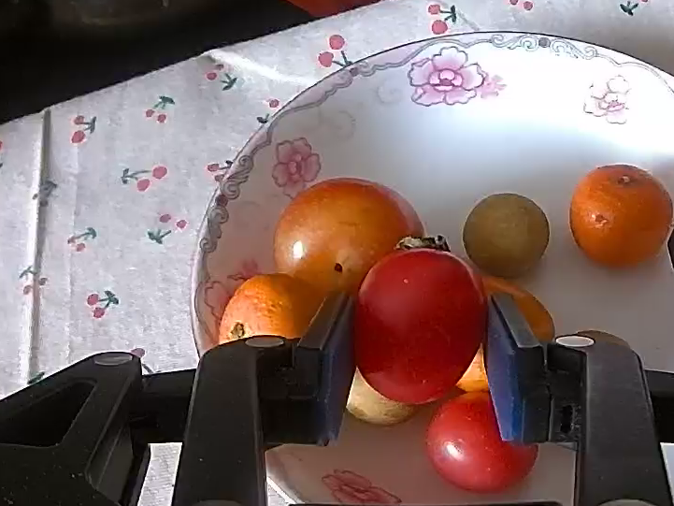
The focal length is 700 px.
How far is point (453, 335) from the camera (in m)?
0.143
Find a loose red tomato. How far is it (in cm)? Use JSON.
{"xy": [476, 445], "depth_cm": 15.7}
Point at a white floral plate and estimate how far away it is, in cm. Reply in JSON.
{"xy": [429, 118], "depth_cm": 24.9}
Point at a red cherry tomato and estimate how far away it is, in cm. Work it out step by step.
Location: (420, 314)
Endpoints: (416, 406), (424, 246)
Size in the image = √((424 - 416)² + (406 - 246)²) = 160 px
Real size ≈ 3.5 cm
Depth = focal length × real size / size in the image = 700 × 3.5 / 160 = 15.3 cm
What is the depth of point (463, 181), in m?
0.240
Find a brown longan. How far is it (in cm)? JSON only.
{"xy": [506, 235], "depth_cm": 20.6}
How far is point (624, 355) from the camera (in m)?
0.098
